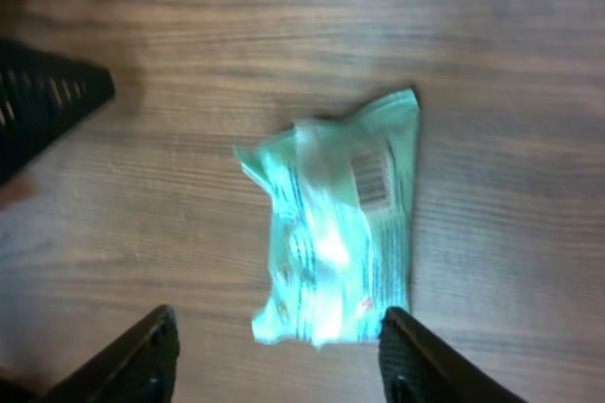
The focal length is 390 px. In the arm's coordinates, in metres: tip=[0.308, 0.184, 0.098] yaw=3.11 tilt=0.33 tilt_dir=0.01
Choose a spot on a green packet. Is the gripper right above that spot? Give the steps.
Green packet: pixel (332, 168)
Going straight down, the gripper lands at: (338, 194)
Offset right in the image ≈ -0.004 m
Offset up in the image ≈ 0.010 m
Image right, in the arm's axes = (cos(yaw), sin(yaw)) = (cos(3.11), sin(3.11)) = (-1.000, 0.032)
Image up, in the arm's axes = (-sin(yaw), cos(yaw)) = (-0.032, -1.000)
Move = offset right * image right + offset up * image up = -0.004 * (-1.000, 0.032) + 0.010 * (-0.032, -1.000) = (0.004, -0.010) m
Goal = tip + move = (0.308, 0.184) + (0.004, -0.010) = (0.312, 0.174) m
Distance to move = sqrt(0.004^2 + (-0.010)^2) = 0.011 m
Lined up (within 0.02 m)? 0.011 < 0.02, so yes
